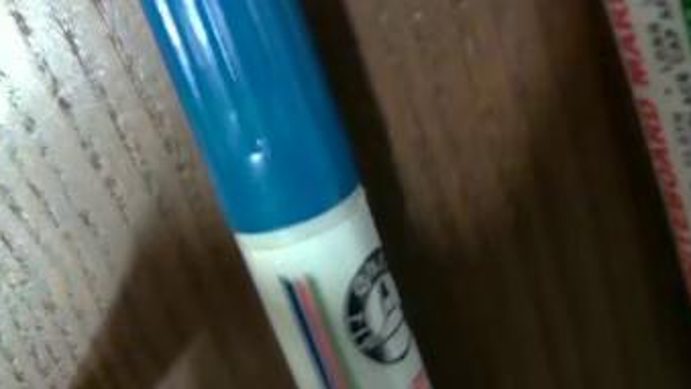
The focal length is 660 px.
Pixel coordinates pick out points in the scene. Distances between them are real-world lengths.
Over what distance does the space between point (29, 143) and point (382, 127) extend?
0.042m

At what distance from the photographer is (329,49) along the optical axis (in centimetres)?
7.5

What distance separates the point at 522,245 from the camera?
0.085 meters

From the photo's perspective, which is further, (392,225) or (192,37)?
(392,225)

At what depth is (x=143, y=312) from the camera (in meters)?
0.084

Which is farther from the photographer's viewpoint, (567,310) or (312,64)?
(567,310)

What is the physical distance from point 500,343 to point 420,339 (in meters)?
0.011

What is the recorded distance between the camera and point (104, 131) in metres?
0.076

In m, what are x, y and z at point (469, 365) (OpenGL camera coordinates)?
(0.017, -0.023, -0.090)

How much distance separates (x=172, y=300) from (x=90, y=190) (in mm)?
18

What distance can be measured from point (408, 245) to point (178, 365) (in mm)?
35

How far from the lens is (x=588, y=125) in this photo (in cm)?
8.0

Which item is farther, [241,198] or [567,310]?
[567,310]

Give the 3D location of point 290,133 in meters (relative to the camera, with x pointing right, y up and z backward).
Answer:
(-0.006, 0.006, -0.065)

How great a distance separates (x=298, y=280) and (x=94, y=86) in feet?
0.106

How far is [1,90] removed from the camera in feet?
0.242

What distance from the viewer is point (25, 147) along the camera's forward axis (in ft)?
0.249

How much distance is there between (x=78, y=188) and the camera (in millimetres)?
78

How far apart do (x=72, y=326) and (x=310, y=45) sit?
4.9 centimetres

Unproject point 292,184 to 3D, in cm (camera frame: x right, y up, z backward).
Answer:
(-0.5, 0.1, -6.6)

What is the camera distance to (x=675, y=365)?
0.303ft
